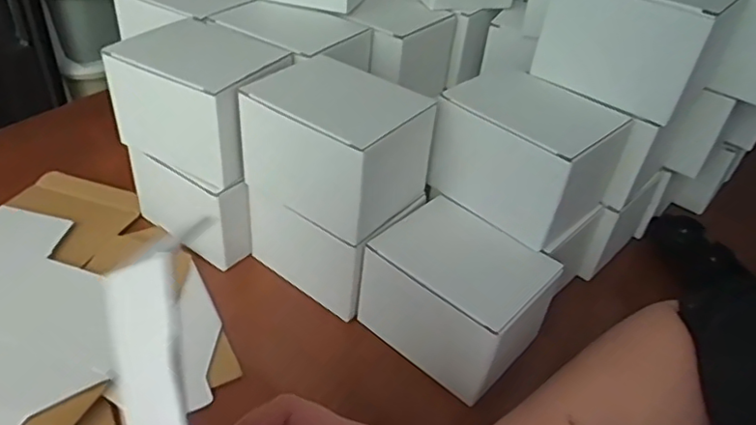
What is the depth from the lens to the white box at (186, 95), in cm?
47.5
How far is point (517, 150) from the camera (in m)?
0.417
